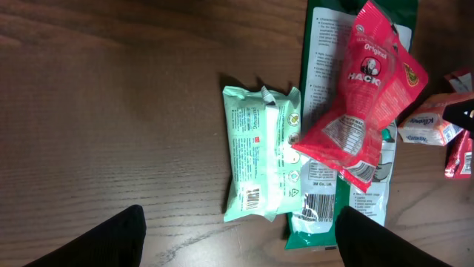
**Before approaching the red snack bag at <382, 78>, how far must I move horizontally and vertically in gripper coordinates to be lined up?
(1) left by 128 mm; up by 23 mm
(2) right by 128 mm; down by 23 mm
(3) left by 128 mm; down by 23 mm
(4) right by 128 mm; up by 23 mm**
(4) right by 128 mm; up by 23 mm

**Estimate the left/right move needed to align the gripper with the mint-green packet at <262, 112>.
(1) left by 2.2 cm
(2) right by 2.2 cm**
(2) right by 2.2 cm

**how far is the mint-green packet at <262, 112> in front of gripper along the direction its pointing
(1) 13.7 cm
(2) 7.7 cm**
(1) 13.7 cm

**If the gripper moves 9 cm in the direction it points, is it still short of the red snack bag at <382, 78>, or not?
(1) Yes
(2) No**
(1) Yes

